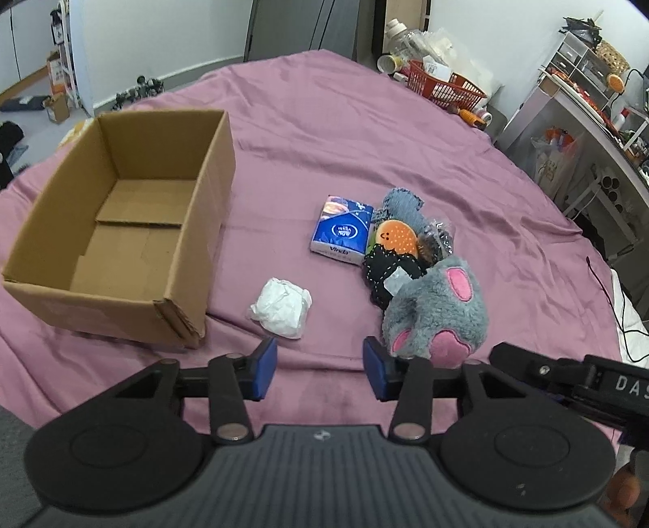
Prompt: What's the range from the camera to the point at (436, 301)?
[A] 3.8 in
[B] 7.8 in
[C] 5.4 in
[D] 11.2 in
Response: B

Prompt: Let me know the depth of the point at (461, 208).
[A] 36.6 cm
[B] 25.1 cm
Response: A

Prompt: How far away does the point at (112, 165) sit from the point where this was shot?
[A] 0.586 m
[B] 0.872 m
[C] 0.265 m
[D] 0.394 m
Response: C

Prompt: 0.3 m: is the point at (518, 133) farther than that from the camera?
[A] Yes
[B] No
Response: A

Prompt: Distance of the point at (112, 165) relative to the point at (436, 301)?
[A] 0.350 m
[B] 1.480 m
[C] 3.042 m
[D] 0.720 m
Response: A

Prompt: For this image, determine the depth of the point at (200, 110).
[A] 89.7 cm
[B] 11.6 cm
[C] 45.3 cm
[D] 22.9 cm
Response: D

